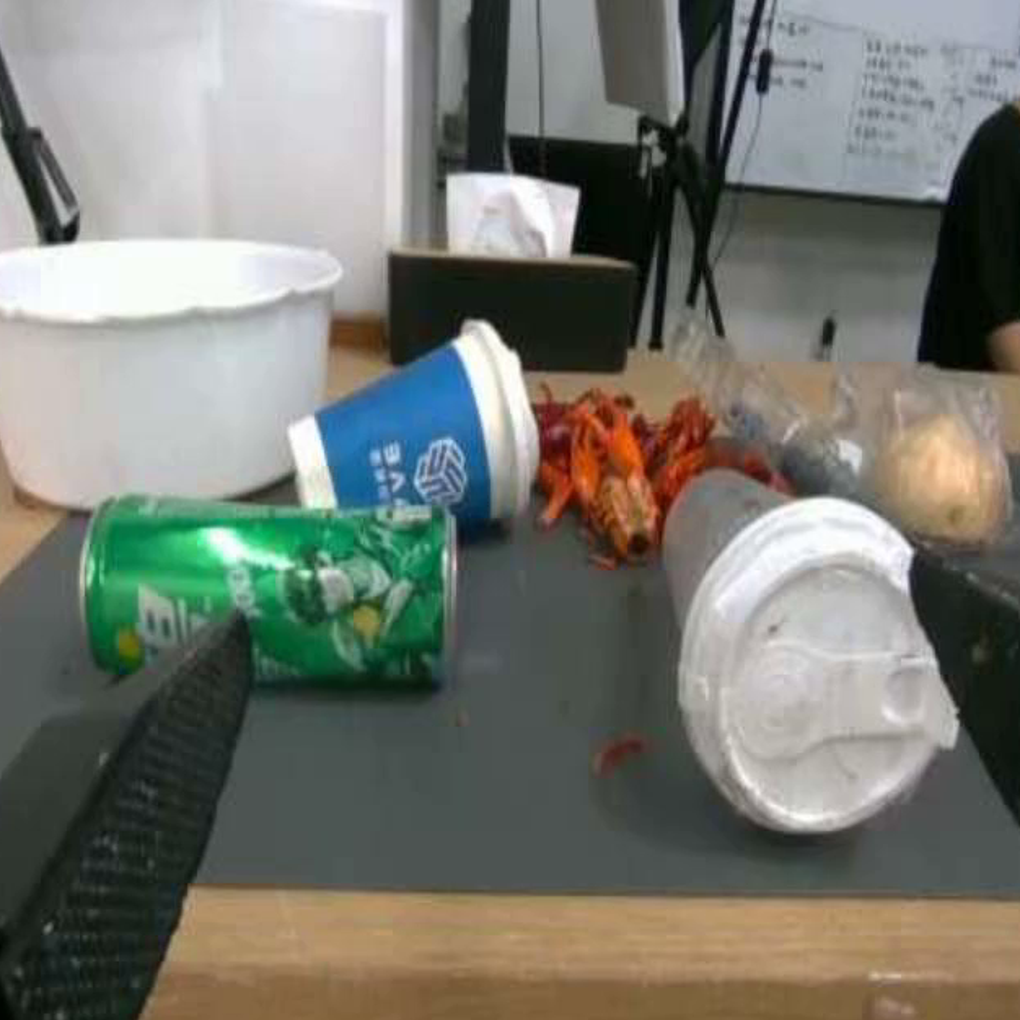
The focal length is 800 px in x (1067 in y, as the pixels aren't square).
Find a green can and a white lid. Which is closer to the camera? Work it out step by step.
Green can: pixel (344, 593), depth ≈ 30.3 cm
White lid: pixel (817, 704), depth ≈ 25.1 cm
Depths: 25.1 < 30.3
Closer to the camera: white lid
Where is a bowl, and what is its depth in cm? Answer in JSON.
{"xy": [144, 365], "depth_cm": 40.2}
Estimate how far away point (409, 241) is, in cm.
82.8
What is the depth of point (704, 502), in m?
0.34
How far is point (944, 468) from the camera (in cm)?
46.6
